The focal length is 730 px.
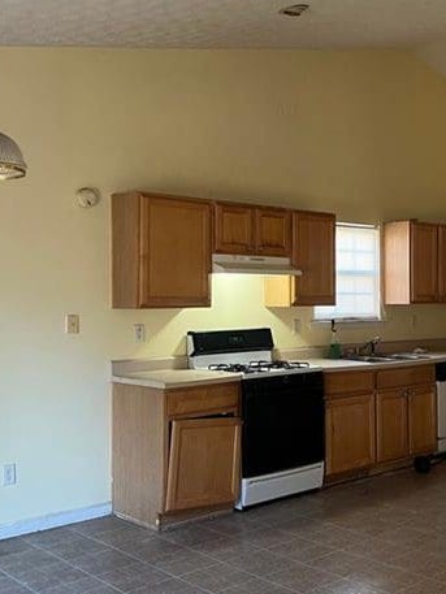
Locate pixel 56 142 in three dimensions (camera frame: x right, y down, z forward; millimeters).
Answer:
(-1015, -950, 4559)

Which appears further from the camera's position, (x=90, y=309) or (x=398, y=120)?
(x=398, y=120)

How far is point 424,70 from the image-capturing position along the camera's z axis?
6.83 m

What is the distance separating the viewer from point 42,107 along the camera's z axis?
4.50 m

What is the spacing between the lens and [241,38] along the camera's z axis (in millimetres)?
4874

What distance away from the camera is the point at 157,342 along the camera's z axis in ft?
16.4

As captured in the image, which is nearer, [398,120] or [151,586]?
[151,586]

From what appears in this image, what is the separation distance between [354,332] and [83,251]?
264 cm

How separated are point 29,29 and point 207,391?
2.31m

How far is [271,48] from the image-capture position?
536 centimetres

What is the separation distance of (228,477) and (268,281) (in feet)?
5.25

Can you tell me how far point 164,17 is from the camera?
412cm

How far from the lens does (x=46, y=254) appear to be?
14.8 ft

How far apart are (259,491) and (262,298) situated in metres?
1.49

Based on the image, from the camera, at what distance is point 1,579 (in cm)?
372

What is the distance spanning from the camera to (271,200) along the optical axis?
560 cm

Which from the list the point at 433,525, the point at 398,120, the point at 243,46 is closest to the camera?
the point at 433,525

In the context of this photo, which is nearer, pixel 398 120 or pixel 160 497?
pixel 160 497

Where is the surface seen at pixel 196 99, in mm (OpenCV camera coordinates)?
(-181, -1395, 5161)

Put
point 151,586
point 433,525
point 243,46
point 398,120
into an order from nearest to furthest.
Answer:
point 151,586, point 433,525, point 243,46, point 398,120

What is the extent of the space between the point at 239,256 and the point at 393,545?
83.0 inches

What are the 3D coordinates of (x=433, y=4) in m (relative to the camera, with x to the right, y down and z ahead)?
(1.35, -1.88, 4.58)

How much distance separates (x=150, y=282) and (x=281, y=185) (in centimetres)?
161
